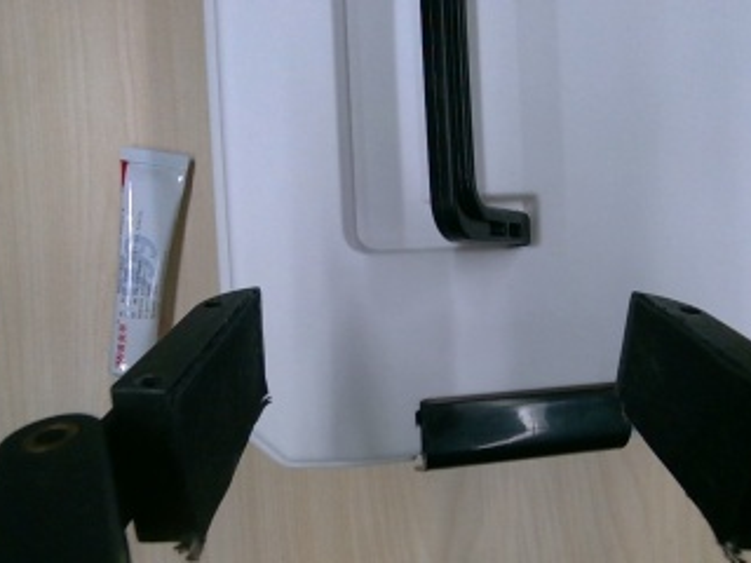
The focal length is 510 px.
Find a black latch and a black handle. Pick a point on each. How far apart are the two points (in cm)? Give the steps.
Black latch: at (524, 428), depth ≈ 15.6 cm
Black handle: at (456, 130), depth ≈ 14.0 cm
Difference across the image ≈ 9.0 cm
Depth difference = 15.6 - 14.0 = 1.6 cm
Straight-line distance = √(difference across the image² + depth difference²) = √(9.0² + 1.6²) = 9.1 cm
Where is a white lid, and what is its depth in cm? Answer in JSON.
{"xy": [620, 177], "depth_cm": 16.0}
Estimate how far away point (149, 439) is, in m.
0.065
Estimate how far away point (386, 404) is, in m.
0.152
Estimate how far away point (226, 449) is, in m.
0.081
